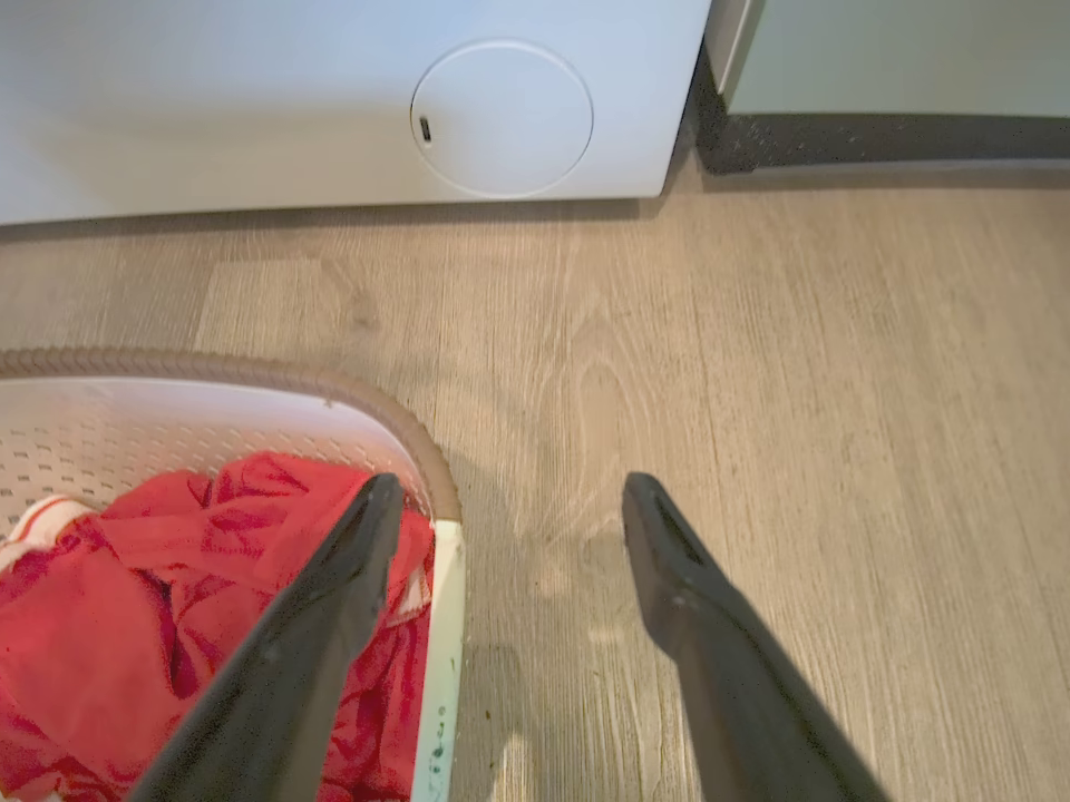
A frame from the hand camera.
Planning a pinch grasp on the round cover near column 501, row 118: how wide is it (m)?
0.110m.
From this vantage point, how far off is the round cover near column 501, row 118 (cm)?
33.5cm.
